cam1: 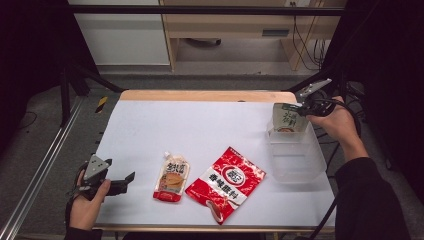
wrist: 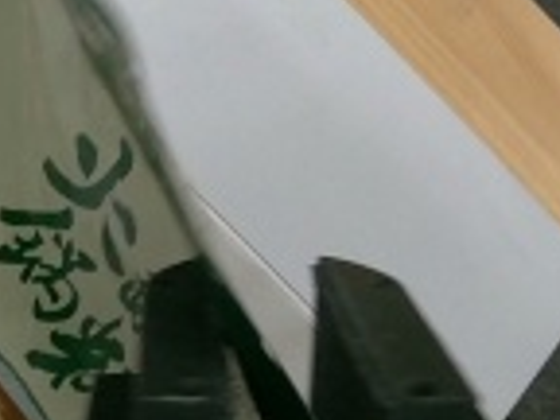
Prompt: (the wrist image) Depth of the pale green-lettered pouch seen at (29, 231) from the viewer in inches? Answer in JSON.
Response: {"value_in": 5.8}

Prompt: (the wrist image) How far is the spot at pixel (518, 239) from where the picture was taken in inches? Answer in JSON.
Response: {"value_in": 11.9}

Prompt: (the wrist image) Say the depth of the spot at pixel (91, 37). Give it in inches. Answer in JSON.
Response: {"value_in": 4.0}

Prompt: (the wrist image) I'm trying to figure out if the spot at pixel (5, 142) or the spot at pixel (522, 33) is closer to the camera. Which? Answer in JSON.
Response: {"value": "spot at pixel (5, 142)"}

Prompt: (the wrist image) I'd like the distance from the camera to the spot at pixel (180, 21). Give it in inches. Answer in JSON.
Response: {"value_in": 11.0}

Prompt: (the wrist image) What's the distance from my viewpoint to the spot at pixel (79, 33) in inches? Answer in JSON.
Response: {"value_in": 4.1}

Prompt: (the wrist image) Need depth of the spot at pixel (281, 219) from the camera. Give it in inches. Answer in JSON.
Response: {"value_in": 10.6}

